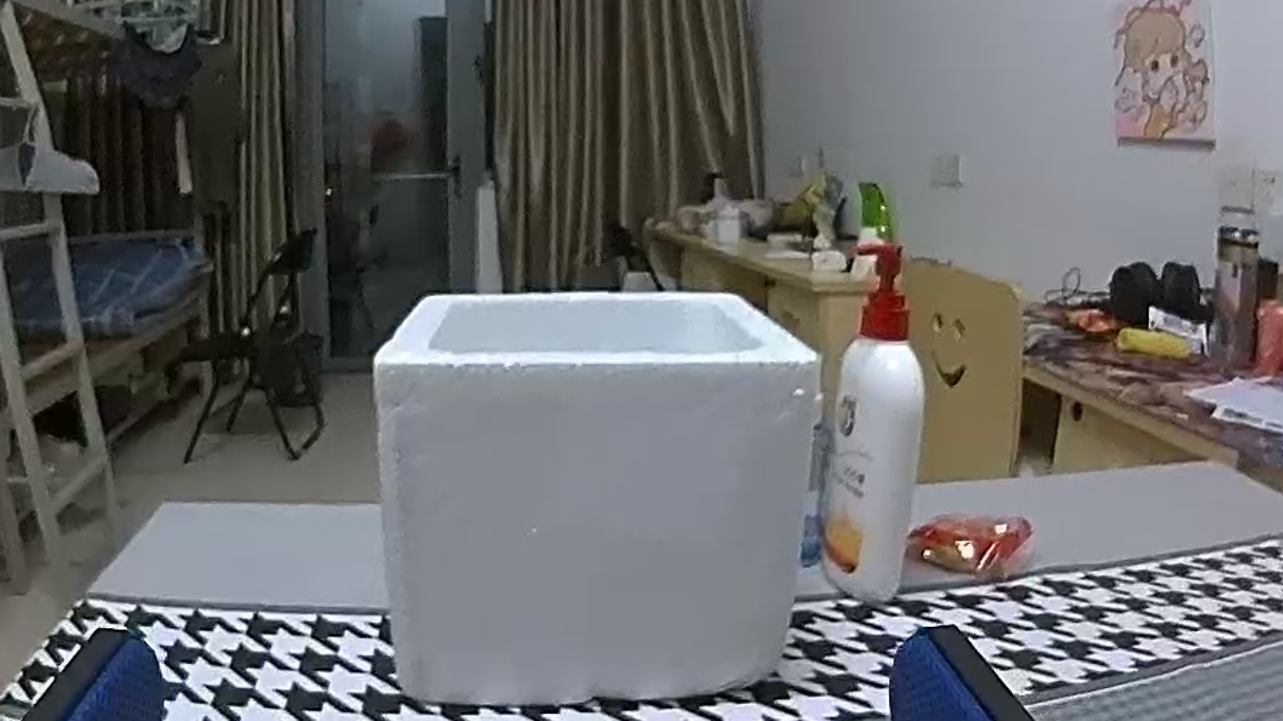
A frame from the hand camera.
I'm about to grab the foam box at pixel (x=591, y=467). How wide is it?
~171 mm
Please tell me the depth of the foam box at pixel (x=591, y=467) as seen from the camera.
~342 mm
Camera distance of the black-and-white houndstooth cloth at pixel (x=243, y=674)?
~390 mm
